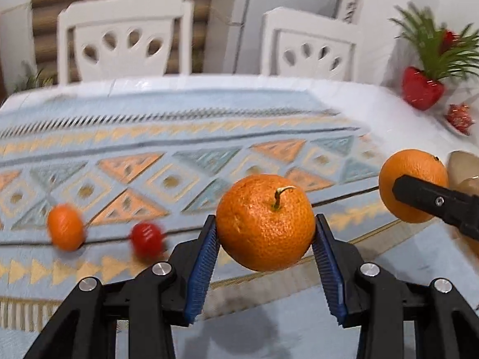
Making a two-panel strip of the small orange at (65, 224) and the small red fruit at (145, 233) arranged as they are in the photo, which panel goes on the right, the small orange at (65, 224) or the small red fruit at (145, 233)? the small red fruit
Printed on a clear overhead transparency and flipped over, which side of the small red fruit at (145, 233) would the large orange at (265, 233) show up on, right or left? left
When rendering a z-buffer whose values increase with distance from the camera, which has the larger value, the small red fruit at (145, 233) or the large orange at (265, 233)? the small red fruit
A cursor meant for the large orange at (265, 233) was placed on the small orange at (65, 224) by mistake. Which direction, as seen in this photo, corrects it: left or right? right
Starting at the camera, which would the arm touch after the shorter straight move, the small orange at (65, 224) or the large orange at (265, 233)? the large orange
